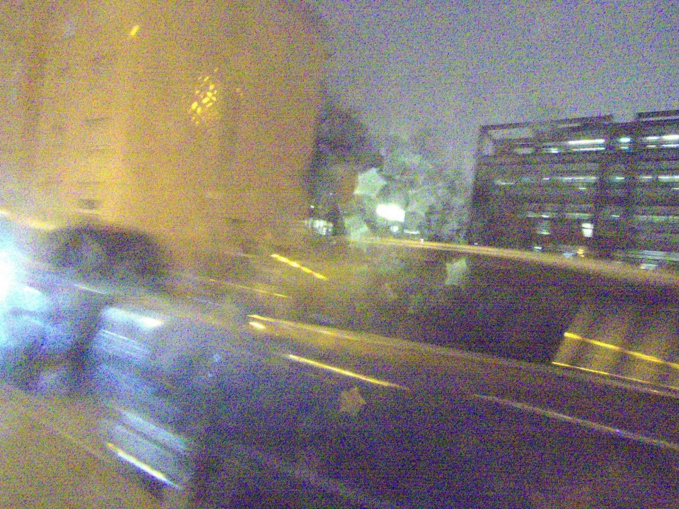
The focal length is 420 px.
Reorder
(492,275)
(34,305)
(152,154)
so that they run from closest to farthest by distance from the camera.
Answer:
1. (492,275)
2. (34,305)
3. (152,154)

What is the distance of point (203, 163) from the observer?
67.5 feet

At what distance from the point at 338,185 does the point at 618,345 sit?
1077 inches

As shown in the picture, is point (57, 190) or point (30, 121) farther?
point (30, 121)

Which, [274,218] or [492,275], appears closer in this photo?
[492,275]

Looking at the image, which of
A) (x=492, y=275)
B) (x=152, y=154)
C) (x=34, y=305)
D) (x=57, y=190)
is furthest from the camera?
(x=57, y=190)

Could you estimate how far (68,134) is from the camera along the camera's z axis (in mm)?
20350

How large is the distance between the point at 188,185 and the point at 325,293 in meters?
19.6

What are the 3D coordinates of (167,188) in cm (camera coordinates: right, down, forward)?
(-784, -289, 1911)

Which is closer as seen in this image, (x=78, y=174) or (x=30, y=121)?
(x=78, y=174)

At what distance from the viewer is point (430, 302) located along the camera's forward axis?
1.87 meters

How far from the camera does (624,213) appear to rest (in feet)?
126

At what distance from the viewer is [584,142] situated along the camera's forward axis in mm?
1577

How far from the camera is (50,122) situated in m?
21.5

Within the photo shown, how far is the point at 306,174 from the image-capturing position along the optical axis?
1071 inches

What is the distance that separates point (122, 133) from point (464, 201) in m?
27.2

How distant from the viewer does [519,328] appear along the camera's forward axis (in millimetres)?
1708

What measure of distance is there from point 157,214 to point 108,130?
13.4ft

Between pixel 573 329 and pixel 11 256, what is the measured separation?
4.57 metres

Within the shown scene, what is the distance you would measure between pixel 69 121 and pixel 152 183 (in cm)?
605

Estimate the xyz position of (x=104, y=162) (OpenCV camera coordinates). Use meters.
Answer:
(-10.21, -3.84, 18.27)

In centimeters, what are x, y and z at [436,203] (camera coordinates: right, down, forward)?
(951, -479, 4130)

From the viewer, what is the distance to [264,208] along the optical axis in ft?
80.0
